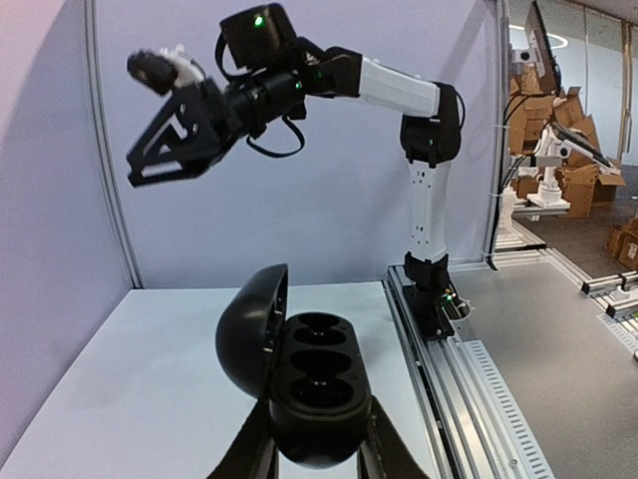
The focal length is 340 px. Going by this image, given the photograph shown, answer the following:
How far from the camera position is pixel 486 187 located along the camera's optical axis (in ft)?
2.70

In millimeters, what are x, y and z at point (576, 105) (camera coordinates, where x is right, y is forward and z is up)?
(3278, 3202, 1621)

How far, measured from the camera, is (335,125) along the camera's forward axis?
0.77 m

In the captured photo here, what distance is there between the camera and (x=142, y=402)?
50.1cm

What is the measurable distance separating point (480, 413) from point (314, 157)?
0.64m

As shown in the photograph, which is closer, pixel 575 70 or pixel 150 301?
pixel 150 301

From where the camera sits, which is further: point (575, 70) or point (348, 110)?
point (575, 70)

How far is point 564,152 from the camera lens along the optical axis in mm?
766

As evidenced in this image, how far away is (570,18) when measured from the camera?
2847mm

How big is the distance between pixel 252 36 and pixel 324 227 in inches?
23.42

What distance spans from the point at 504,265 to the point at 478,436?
1.912ft

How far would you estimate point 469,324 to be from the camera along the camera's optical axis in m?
0.66

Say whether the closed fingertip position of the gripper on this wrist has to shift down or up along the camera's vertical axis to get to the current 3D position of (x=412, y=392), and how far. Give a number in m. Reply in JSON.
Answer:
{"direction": "down", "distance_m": 0.211}

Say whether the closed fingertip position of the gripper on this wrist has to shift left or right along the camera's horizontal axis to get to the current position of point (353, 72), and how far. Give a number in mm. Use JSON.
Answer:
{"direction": "right", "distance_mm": 44}

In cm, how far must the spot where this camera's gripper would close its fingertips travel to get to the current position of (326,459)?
2.7

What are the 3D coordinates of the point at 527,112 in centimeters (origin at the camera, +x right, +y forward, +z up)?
(238.3, 315.8, 137.2)

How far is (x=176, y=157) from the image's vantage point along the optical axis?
0.28m

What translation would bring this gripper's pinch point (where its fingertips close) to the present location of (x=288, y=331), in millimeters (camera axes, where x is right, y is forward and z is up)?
(-8, 5, 24)

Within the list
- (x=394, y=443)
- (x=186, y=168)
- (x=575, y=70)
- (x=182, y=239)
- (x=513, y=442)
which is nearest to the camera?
(x=394, y=443)

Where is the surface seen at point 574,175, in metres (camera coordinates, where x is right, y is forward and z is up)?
(2.889, 3.010, 0.660)

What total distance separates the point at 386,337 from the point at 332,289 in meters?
0.22

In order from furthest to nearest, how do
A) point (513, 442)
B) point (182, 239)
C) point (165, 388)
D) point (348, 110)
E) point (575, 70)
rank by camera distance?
point (575, 70)
point (182, 239)
point (348, 110)
point (165, 388)
point (513, 442)

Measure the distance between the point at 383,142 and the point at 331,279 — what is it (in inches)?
15.24

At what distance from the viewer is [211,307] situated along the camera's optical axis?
0.78m

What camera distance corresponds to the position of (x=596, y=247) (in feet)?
8.09

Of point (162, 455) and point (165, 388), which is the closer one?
point (162, 455)

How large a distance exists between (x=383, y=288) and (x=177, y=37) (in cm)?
80.0
